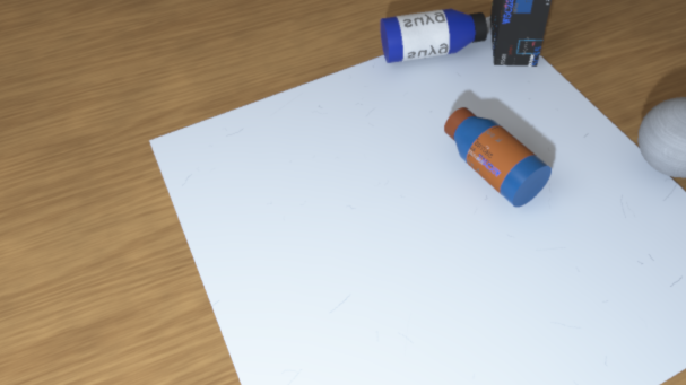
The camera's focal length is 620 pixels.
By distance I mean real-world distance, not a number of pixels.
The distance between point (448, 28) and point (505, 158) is 17.7 cm.
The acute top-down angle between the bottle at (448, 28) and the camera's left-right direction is 9°.
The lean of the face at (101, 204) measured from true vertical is 90°.
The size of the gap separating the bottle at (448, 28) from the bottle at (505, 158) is 9.5 cm.
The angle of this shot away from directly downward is 37°.
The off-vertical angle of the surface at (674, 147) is 26°.
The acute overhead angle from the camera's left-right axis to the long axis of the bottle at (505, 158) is 56°.
